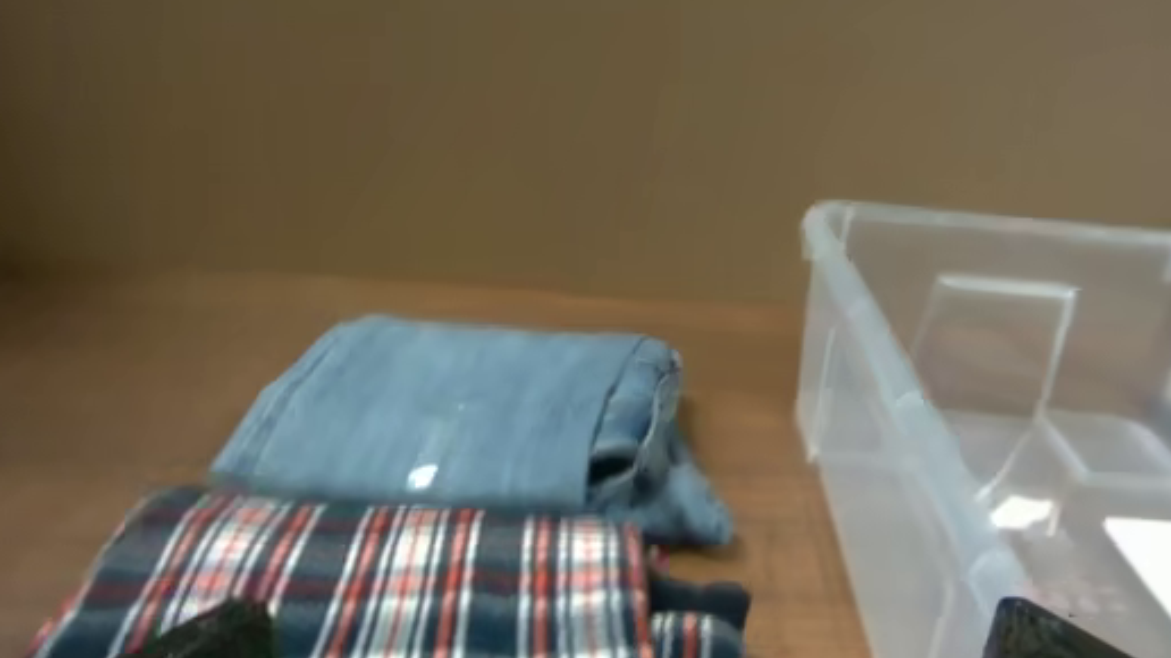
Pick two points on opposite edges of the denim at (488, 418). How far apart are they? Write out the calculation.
True size ≈ 22.9 cm
Edges: (265, 390), (683, 443)
Apparent size = √((683 - 265)² + (443 - 390)²) = 421 px
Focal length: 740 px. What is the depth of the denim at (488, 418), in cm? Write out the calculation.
Distance = focal length · true size / apparent size = 740 · 22.9 / 421 = 40.3 cm
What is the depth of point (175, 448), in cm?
42.0
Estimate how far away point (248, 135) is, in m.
0.573
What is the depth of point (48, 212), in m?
0.605
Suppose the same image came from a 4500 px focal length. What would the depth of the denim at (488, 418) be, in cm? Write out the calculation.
Distance = focal length · true size / apparent size = 4500 · 22.9 / 421 = 244.8 cm
